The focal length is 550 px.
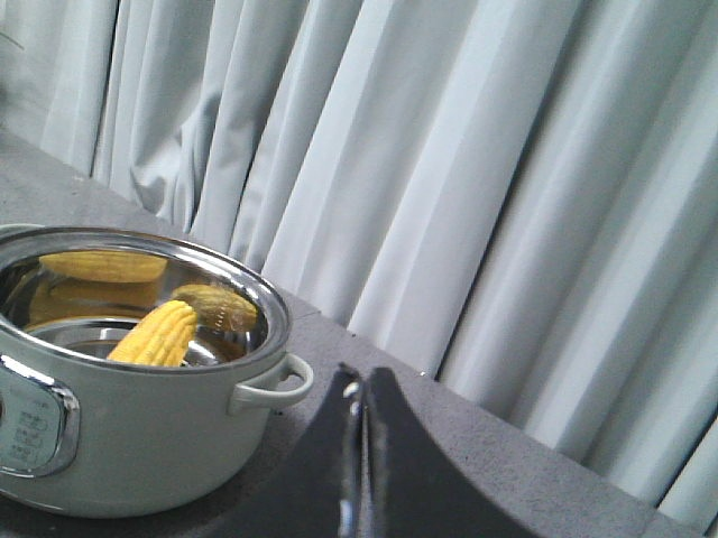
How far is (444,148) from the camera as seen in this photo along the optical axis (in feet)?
2.33

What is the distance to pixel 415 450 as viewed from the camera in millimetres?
82

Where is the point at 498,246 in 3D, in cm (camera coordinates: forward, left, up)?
(72.7, -17.9, 1.5)

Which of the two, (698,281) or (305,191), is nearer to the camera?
(698,281)

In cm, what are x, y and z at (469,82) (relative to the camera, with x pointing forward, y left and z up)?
(68.3, -13.1, 21.7)

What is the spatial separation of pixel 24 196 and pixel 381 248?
57.2cm

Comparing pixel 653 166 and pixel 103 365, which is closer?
pixel 103 365

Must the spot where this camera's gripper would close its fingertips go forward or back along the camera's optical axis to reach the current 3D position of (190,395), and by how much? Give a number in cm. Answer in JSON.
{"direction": "forward", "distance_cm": 23.5}

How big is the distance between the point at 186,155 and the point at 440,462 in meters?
0.95

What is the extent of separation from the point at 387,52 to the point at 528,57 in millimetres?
187

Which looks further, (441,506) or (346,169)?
(346,169)

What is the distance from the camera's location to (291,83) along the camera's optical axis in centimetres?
83.7

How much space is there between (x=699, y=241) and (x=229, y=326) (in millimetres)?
530

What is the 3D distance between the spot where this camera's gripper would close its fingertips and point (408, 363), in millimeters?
679

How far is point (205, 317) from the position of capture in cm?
53.9

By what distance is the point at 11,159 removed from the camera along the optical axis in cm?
101.6

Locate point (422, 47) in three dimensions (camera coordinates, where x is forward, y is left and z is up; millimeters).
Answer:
(742, -79, 282)

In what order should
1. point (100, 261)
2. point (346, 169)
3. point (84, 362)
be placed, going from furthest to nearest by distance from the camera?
1. point (346, 169)
2. point (100, 261)
3. point (84, 362)

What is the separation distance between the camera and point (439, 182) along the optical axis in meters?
0.71

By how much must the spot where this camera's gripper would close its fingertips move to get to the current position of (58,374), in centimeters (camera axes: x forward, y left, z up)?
(20.4, 17.7, -3.6)

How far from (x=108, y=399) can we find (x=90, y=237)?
0.21m

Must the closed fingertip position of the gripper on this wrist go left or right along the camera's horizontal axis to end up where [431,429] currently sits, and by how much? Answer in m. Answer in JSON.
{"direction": "right", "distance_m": 0.078}

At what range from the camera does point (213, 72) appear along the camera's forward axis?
89.1 cm

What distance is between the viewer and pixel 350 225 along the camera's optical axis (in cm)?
80.5

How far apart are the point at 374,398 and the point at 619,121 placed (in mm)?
643

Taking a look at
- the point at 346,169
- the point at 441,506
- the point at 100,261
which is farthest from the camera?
the point at 346,169

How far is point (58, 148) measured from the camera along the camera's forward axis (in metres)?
1.11
